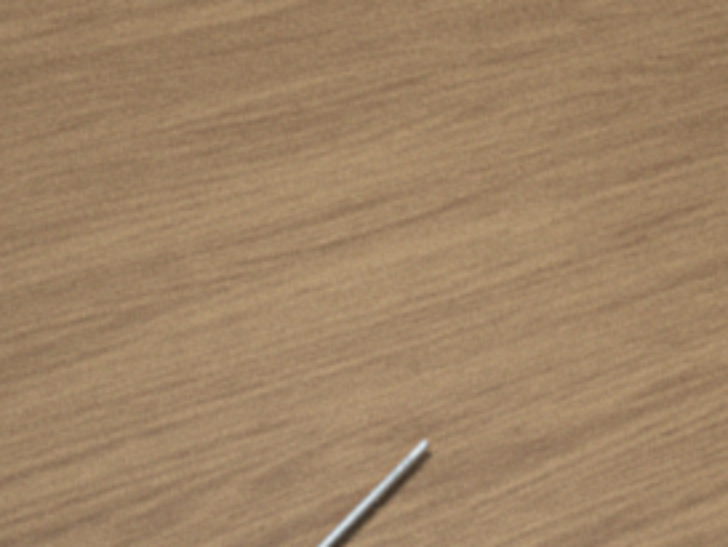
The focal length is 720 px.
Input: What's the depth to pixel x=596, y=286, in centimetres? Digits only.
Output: 38
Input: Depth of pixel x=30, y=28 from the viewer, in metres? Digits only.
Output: 0.59
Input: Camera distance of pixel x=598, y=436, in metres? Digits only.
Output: 0.32
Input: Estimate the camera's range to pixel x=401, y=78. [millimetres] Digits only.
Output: 513
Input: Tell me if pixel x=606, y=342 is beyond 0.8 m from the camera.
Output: no
